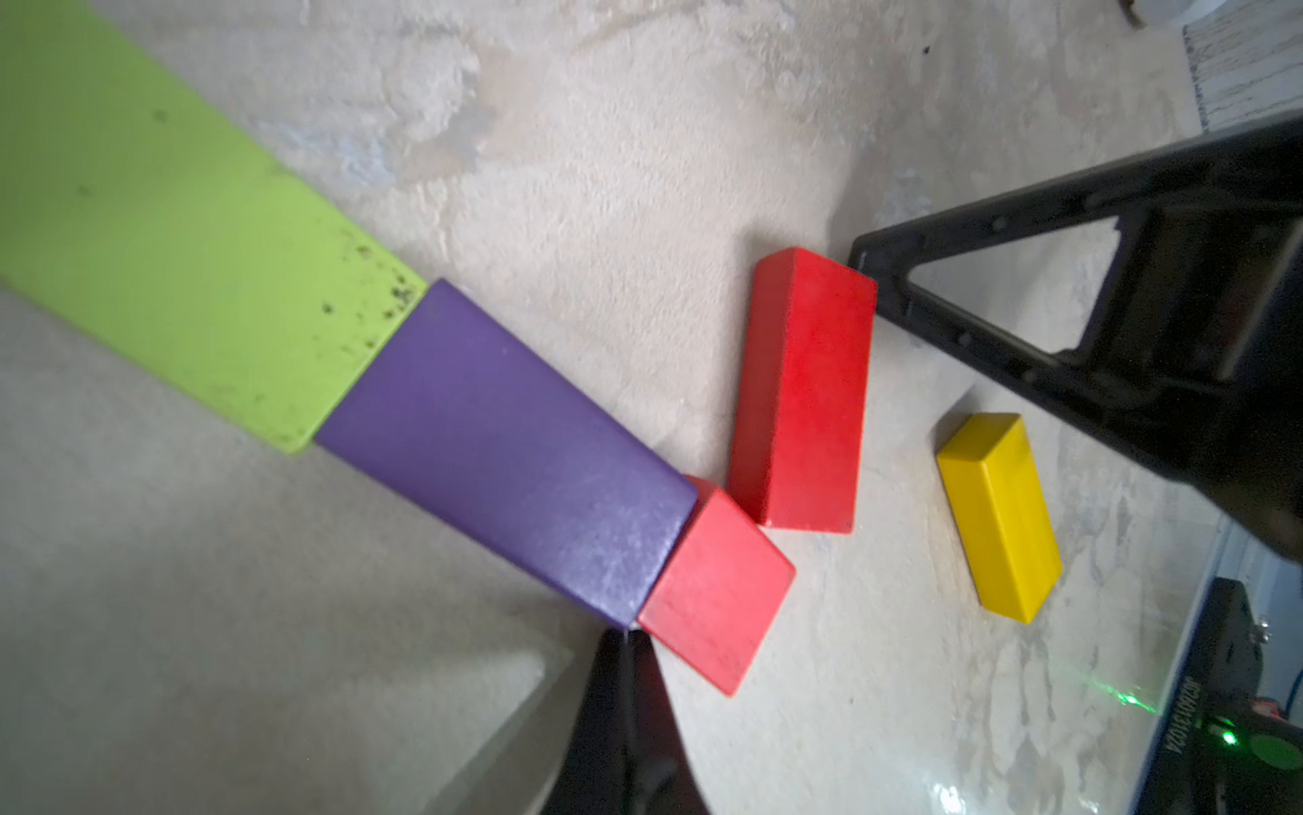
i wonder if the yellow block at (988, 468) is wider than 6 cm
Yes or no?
no

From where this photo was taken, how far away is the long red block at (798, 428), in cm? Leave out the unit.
10.2

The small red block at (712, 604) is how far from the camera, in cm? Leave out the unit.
8.7

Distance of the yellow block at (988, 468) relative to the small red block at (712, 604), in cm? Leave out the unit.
11.0

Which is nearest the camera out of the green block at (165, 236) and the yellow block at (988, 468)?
green block

